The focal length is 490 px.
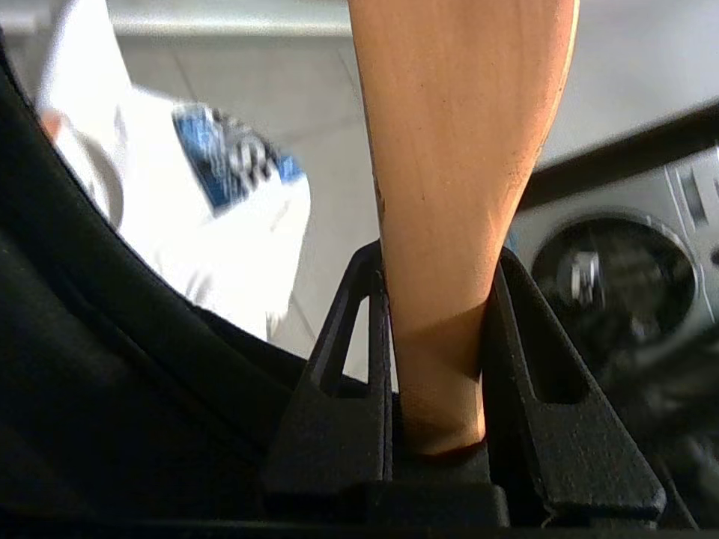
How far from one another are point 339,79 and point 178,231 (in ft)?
3.511

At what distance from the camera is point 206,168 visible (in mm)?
655

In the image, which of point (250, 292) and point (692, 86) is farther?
point (692, 86)

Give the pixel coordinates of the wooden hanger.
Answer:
[459,150]

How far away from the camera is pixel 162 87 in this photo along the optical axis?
1.053 metres

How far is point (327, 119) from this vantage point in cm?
143.2

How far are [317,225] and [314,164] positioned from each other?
0.177 meters

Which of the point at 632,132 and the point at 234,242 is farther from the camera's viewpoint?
the point at 632,132

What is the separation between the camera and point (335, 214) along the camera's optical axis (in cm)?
136.6

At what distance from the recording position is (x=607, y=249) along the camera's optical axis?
1.357m

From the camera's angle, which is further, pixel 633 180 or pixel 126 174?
pixel 633 180

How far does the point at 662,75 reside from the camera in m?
1.159

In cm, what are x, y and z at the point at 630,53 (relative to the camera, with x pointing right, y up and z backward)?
(68.6, 54.5, -117.3)

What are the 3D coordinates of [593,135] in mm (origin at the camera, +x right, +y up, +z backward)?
(642, 366, -1282)

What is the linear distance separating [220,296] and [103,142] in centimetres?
22.1

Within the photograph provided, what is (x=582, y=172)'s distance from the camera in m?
1.325

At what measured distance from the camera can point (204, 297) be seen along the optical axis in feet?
2.020

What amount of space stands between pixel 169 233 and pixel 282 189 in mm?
156
